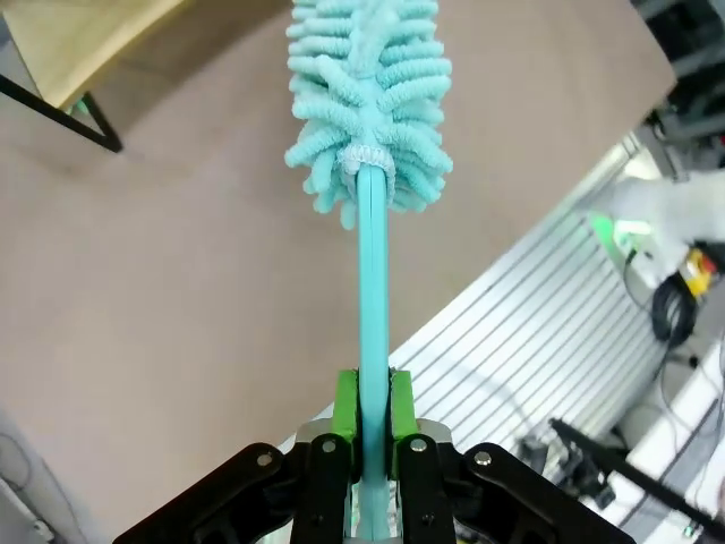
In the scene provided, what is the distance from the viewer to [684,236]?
542mm

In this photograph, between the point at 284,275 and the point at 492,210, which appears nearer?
the point at 284,275

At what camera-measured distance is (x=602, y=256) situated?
684 mm

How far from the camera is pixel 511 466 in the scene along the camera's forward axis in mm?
95

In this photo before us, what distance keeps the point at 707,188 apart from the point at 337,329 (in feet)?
1.98

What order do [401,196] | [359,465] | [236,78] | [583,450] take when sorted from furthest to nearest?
[583,450]
[236,78]
[401,196]
[359,465]

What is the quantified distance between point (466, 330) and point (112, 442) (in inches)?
21.63

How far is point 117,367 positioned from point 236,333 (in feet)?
0.53

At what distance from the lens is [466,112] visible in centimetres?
47.7

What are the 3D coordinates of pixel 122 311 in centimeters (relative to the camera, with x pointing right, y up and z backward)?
(-28.9, -3.7, -42.5)

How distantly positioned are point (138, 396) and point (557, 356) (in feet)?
2.20

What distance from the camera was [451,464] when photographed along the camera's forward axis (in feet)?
0.33

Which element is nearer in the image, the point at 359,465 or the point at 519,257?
the point at 359,465

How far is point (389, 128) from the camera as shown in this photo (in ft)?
0.42

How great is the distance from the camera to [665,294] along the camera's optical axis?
70.2cm

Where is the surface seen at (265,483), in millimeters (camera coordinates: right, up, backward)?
(-25, -51, -92)

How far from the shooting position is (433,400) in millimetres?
648

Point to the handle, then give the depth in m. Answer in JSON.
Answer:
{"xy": [373, 285], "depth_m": 0.129}
